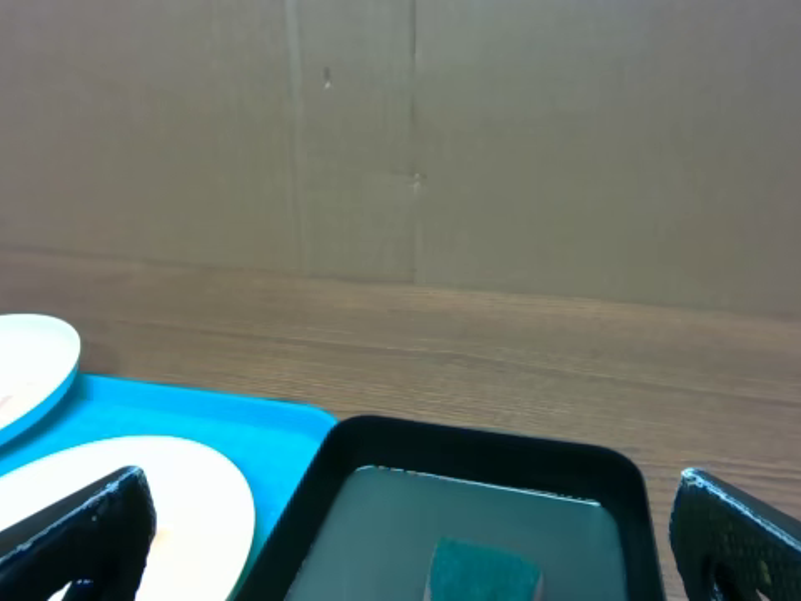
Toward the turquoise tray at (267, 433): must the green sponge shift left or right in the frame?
Left.
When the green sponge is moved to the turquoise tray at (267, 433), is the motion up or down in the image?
Up.
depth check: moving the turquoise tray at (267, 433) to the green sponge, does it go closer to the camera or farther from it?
Closer.
